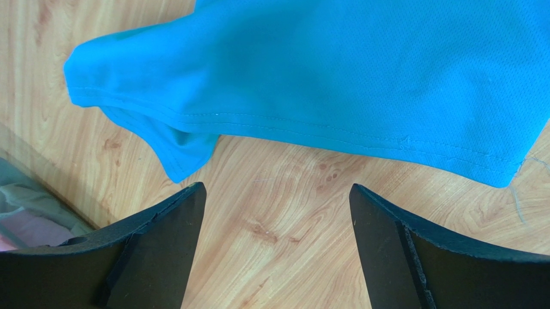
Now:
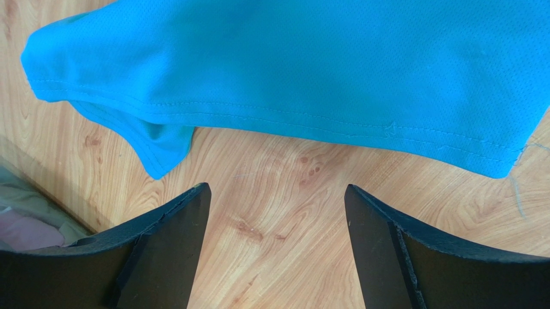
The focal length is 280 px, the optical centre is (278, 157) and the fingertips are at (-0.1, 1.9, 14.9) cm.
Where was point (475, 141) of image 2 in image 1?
[481, 155]
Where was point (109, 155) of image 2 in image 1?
[128, 158]
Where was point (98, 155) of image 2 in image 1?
[116, 157]
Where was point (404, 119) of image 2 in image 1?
[417, 134]
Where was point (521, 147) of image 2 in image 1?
[520, 161]
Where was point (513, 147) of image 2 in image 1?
[514, 161]
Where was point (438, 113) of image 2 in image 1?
[451, 128]
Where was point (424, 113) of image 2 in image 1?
[438, 127]
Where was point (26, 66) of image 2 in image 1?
[68, 74]
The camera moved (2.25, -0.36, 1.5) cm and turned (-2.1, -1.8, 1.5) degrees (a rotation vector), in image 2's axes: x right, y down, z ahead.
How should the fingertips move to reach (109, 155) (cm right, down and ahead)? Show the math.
Same point in image 1: (128, 158)
Lens distortion: small
With the camera's turn undone = (128, 158) rotated by (2.1, 1.8, -1.5) degrees = (139, 152)
Shift in x = 139 - 109 = 30 px
Pixels from centre = 139 - 278 = -139 px
Depth = (focal length * move right - pixels from centre * move ahead) / shift = (280 * 2.25 - (-139) * 1.5) / 30 = (630 - (-208.5)) / 30 = 838.5 / 30 = 27.9 cm
Right of the camera ~ -17.0 cm
Down from the camera ~ -0.2 cm
From the fingertips = (right, down, depth) - fingertips = (-17.0, -0.2, 27.9) - (-0.1, 1.9, 14.9) = (-16.9, -2.1, 13.0) cm
Would closing now pinch that exact spot? no
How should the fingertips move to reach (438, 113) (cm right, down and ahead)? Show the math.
Same point in image 1: (451, 128)
Lens distortion: small
With the camera's turn undone = (451, 128) rotated by (2.1, 1.8, -1.5) degrees = (463, 112)
Shift in x = 463 - 438 = 25 px
Pixels from centre = 463 - 278 = 185 px
Depth = (focal length * move right - pixels from centre * move ahead) / shift = (280 * 2.25 - 185 * 1.5) / 25 = (630 - 277.5) / 25 = 352.5 / 25 = 14.1 cm
Right of the camera = (x - centre x) * depth / focal length = (438 - 278) * 14.1 / 280 = 8.1 cm
Down from the camera = (y - centre y) * depth / focal length = (113 - 157) * 14.1 / 280 = -2.2 cm
From the fingertips = (right, down, depth) - fingertips = (8.1, -2.2, 14.1) - (-0.1, 1.9, 14.9) = (8.2, -4.1, -0.8) cm
Would closing now pinch that exact spot? no
